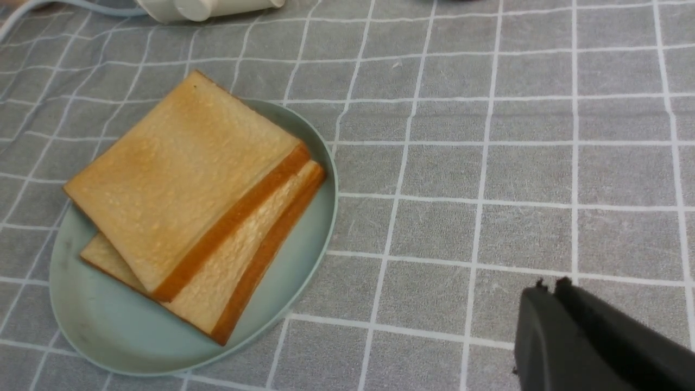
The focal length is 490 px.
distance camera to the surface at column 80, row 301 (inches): 12.1
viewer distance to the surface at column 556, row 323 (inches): 3.7
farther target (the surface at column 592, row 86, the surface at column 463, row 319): surface at column 592, row 86
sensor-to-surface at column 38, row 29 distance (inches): 19.6
